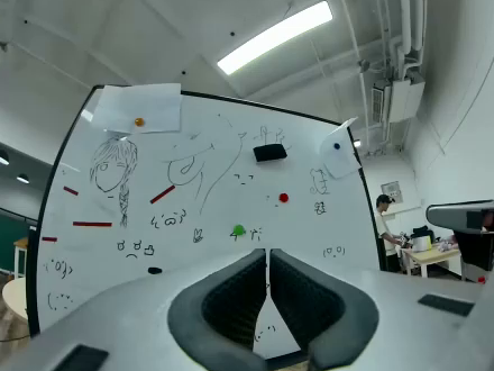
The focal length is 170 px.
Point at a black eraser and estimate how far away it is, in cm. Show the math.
Location: (268, 152)
Edges: (253, 154), (284, 150)
Size in pixels = sqrt((284 - 253)**2 + (154 - 150)**2) = 31 px
Physical size ~ 11.0 cm
Depth = focal length * physical size / size in pixels = 170 * 11.0 / 31 = 60.3 cm
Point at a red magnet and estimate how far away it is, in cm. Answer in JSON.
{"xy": [285, 199], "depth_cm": 54.5}
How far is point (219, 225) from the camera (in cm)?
44.9
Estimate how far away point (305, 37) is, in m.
1.870
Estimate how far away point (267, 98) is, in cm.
279.6
